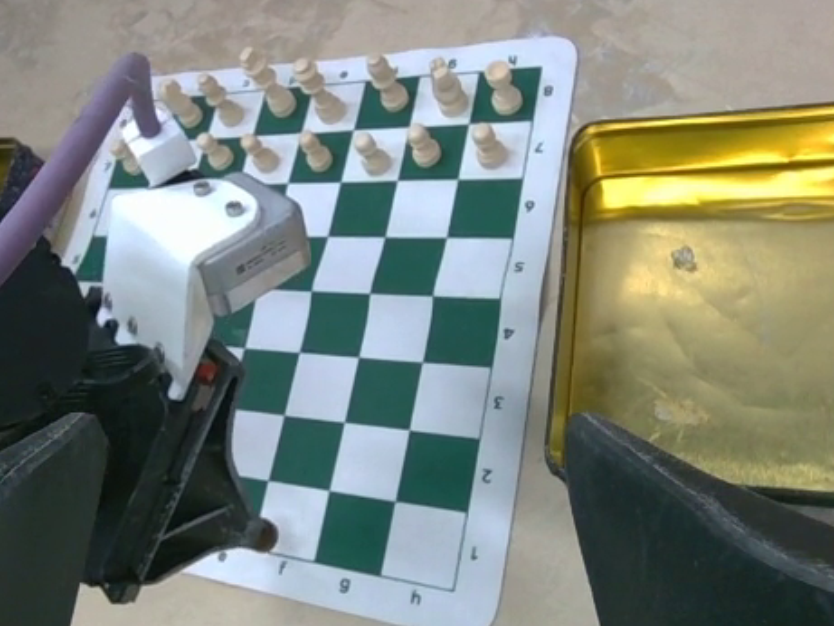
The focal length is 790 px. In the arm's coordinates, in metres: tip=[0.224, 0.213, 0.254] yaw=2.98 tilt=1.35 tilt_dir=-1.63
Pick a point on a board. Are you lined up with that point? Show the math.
Board: at (386, 346)
Going straight down, the gripper lands at: (556, 588)
Gap right in the image ≈ -0.076 m
Gap up in the image ≈ 0.130 m
Image right, in the arm's axes = (cos(yaw), sin(yaw)) = (cos(2.98), sin(2.98)) = (-0.987, 0.161)
Image up, in the arm's axes = (-sin(yaw), cos(yaw)) = (-0.161, -0.987)
Move = gap right × image right + gap up × image up = -0.076 × (-0.987, 0.161) + 0.130 × (-0.161, -0.987) = (0.054, -0.141) m
Goal = tip + move = (0.224, 0.213) + (0.054, -0.141) = (0.278, 0.072) m
Distance to move = √(0.054² + (-0.141)²) = 0.151 m
Lined up (within 0.02 m)? 0.151 ≥ 0.02, so no
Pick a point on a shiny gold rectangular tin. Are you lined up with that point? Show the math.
Shiny gold rectangular tin: at (802, 328)
Going straight down, the gripper lands at: (556, 588)
Gap right in the image ≈ 0.120 m
Gap up in the image ≈ 0.105 m
Image right, in the arm's axes = (cos(yaw), sin(yaw)) = (cos(2.98), sin(2.98)) = (-0.987, 0.161)
Image up, in the arm's axes = (-sin(yaw), cos(yaw)) = (-0.161, -0.987)
Move = gap right × image right + gap up × image up = 0.120 × (-0.987, 0.161) + 0.105 × (-0.161, -0.987) = (-0.135, -0.084) m
Goal = tip + move = (0.224, 0.213) + (-0.135, -0.084) = (0.089, 0.129) m
Distance to move = √((-0.135)² + (-0.084)²) = 0.159 m
Lined up (within 0.02 m)? 0.159 ≥ 0.02, so no
